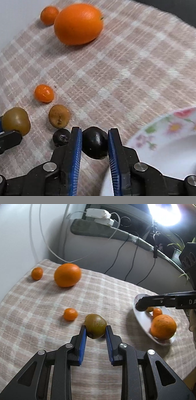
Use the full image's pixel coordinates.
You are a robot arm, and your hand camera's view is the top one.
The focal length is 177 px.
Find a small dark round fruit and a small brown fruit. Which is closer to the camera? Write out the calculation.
Small dark round fruit: pixel (95, 142), depth ≈ 11.5 cm
Small brown fruit: pixel (59, 115), depth ≈ 20.4 cm
Compare the depths: 11.5 < 20.4
Closer: small dark round fruit
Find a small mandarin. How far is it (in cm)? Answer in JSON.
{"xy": [49, 15], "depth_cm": 31.2}
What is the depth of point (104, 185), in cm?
13.9
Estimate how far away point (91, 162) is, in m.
0.185
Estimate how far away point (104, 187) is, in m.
0.138
